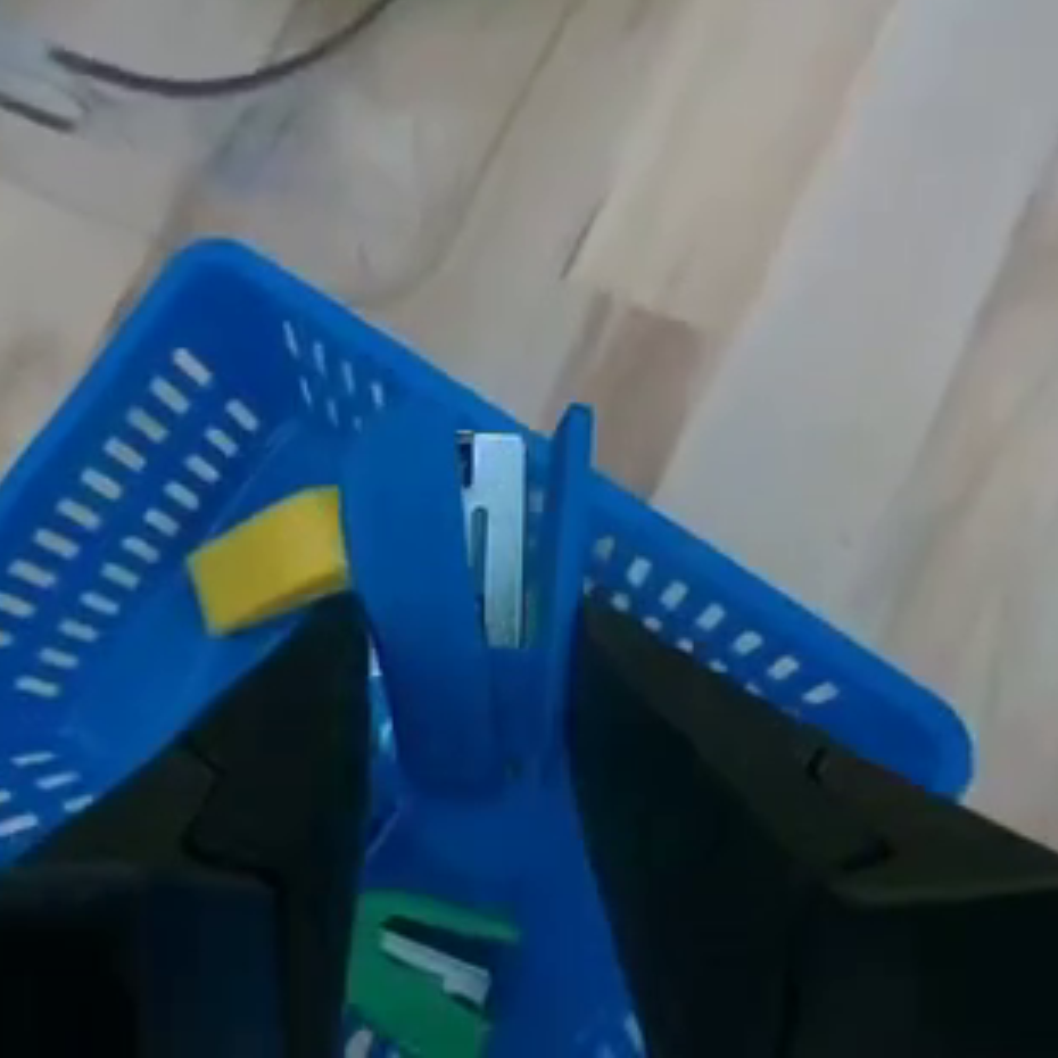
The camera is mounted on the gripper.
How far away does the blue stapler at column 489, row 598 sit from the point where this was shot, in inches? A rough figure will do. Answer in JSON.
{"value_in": 4}
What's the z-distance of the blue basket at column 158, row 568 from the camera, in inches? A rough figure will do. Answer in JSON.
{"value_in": 9}
